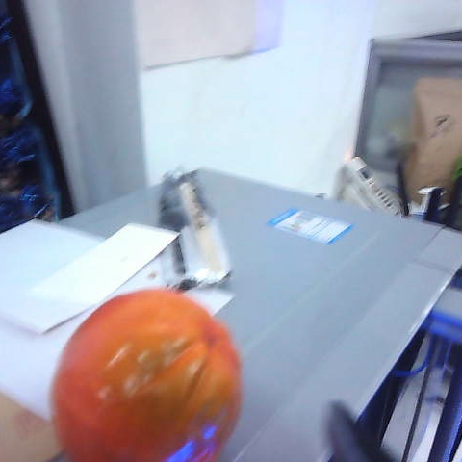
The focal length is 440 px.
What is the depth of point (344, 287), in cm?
31.1
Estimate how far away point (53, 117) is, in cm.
55.0
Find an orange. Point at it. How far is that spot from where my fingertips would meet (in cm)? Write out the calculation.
Where the fingertips would meet: pixel (155, 407), depth: about 9.5 cm
Orange: pixel (147, 376), depth: about 14.5 cm
Forward = object depth - fingertip depth = 14.5 - 9.5 = 5.0 cm
Right of the fingertips: about -0.7 cm
Down from the fingertips: about 1.0 cm
Straight-line distance = sqrt(forward^2 + right^2 + down^2) = sqrt(5.0^2 + (-0.7)^2 + 1.0^2) = 5.1 cm
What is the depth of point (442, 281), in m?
0.320
